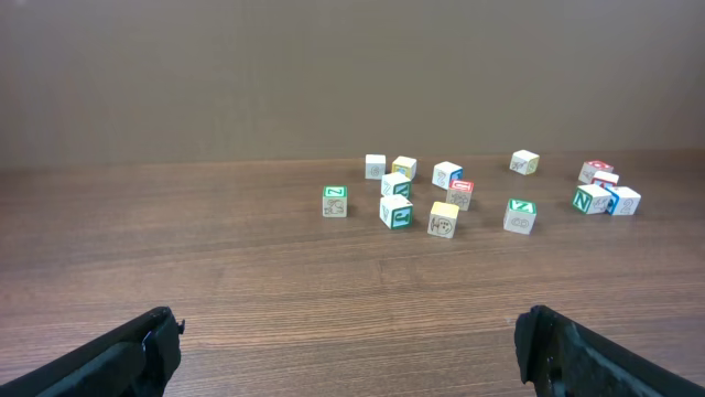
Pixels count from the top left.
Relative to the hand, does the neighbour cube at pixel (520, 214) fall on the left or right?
Right.
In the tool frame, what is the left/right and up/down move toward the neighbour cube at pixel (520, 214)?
Right by 7.9 inches and down by 5.2 inches.
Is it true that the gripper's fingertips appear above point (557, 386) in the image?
Yes.
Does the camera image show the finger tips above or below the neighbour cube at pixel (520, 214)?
Below.
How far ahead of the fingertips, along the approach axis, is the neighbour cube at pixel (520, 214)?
~12.1 inches.
